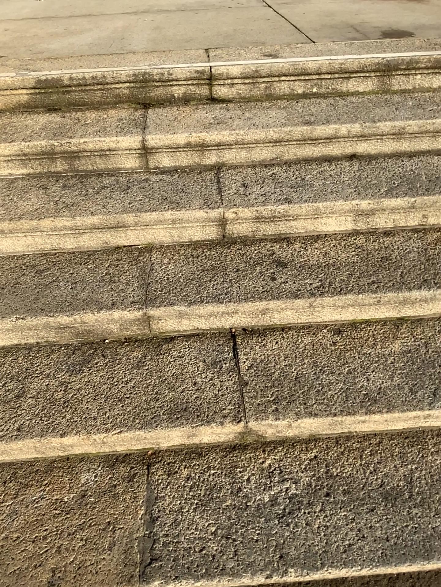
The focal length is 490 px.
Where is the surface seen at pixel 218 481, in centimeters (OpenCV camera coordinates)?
(0, 49, 124)

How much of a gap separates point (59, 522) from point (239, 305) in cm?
71

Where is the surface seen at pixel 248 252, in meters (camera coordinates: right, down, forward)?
(0.09, -0.12, 1.60)

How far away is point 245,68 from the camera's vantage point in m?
1.88

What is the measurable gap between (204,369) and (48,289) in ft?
1.77

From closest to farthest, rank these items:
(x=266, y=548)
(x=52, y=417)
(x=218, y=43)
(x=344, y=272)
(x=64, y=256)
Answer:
(x=266, y=548), (x=52, y=417), (x=344, y=272), (x=64, y=256), (x=218, y=43)

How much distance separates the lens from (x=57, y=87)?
1.89 metres

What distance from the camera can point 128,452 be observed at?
1.25 meters

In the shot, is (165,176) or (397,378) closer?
(397,378)

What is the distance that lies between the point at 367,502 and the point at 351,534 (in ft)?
0.33

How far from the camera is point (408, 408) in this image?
4.08ft

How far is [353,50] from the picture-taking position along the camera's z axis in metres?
1.99

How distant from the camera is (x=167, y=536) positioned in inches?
44.2

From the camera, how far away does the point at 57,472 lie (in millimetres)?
1271

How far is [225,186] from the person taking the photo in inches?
66.8

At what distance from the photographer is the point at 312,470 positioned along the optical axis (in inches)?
49.6

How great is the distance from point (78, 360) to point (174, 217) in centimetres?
54

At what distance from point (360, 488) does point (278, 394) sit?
1.00 feet

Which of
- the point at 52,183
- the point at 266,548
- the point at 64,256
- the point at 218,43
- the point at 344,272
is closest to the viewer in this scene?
the point at 266,548

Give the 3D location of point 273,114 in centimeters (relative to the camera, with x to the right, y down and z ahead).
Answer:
(21, -67, 187)

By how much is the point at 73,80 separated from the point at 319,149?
0.99m

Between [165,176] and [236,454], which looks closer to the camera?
[236,454]
